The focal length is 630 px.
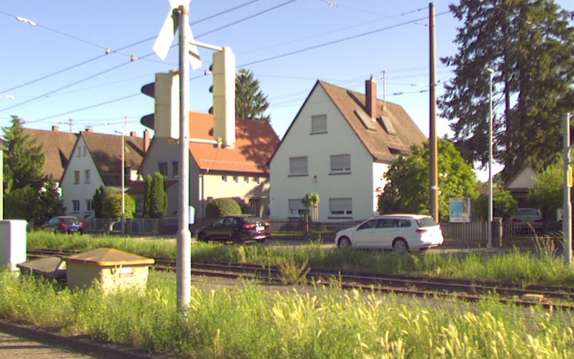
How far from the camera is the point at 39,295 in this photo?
28.4 feet

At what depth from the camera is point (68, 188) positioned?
211ft

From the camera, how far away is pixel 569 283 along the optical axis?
1211 cm

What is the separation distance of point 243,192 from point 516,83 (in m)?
24.5

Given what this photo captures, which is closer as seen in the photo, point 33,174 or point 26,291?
point 26,291

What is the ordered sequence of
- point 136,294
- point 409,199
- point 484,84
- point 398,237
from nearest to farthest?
point 136,294, point 398,237, point 409,199, point 484,84

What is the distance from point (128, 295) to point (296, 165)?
33.8 meters

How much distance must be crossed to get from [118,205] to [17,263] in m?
34.8

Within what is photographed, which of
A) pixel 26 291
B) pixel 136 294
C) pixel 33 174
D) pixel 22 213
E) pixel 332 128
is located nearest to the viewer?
pixel 136 294

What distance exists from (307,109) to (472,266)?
93.9 ft

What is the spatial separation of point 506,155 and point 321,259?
1726 inches

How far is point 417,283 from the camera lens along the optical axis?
44.5 feet

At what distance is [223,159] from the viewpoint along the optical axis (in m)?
51.3

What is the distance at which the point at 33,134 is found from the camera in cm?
7444

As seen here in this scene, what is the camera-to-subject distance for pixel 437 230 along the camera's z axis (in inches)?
941

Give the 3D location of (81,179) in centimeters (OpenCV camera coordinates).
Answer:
(-1992, 8, 6252)

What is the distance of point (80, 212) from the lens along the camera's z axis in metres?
62.3

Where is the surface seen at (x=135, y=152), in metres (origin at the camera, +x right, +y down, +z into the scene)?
(-15.34, -2.66, 65.47)

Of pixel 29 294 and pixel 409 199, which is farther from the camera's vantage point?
pixel 409 199

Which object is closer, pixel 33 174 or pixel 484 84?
pixel 484 84

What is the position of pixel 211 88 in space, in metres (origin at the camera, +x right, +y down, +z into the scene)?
(-0.89, -1.06, 7.68)

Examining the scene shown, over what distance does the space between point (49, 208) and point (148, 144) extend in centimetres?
1182

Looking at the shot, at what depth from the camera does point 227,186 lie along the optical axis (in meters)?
50.9
